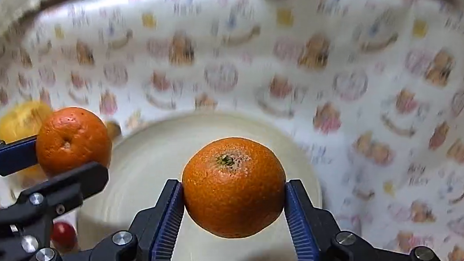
With the small orange fruit at (232, 179) as the goal, is the required motion of the red tomato at (63, 237) to the left or to the right in the image? Answer in JSON.

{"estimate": "right"}

So to get the red tomato at (63, 237) to the small orange fruit at (232, 179), are we moving it closer to the camera or farther from the camera? Answer in JSON.

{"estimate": "closer"}

is the small orange fruit at (232, 179) less than 2 centimetres across
Answer in JSON.

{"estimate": false}

